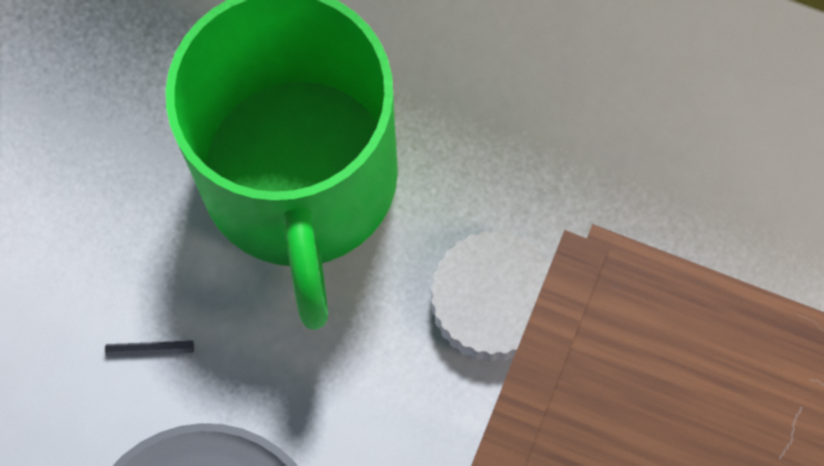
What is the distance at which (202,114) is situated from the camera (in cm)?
64.1

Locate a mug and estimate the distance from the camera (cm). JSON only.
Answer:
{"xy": [288, 132], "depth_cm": 67.0}

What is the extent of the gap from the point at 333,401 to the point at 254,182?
9.5cm

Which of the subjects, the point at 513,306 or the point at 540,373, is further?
the point at 513,306

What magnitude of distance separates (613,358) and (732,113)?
35.8cm

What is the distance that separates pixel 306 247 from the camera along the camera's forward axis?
0.58 m

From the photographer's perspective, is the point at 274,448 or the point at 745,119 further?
the point at 745,119

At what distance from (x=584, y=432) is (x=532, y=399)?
1.2 cm

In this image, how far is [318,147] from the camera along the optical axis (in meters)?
0.67

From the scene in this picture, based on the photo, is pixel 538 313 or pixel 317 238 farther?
pixel 317 238

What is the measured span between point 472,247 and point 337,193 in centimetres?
8.0

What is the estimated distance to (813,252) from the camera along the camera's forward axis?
658mm

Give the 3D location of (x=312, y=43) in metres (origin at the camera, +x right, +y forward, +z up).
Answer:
(-0.038, 0.634, 0.073)

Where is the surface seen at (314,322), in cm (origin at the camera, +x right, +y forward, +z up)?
(-3.5, 59.6, -3.2)

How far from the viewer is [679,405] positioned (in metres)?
0.33

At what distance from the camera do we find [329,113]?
0.67m

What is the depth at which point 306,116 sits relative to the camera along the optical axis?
0.67 m

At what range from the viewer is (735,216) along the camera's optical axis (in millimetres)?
662
